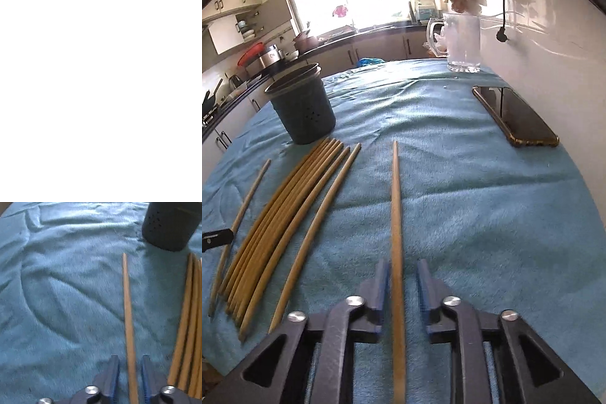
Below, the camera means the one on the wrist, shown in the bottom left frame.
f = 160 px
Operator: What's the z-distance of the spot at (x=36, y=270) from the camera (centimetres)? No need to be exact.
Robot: Maybe 18 centimetres.
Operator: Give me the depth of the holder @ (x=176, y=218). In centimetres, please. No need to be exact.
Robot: Its depth is about 15 centimetres.
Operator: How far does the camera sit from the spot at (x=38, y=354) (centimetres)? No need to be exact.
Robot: Roughly 14 centimetres from the viewpoint.
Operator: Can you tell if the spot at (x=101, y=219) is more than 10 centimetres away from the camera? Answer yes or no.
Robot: Yes
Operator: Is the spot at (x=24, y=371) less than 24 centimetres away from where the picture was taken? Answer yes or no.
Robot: Yes
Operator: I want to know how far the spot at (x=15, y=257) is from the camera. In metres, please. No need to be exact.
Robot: 0.20 metres or so.
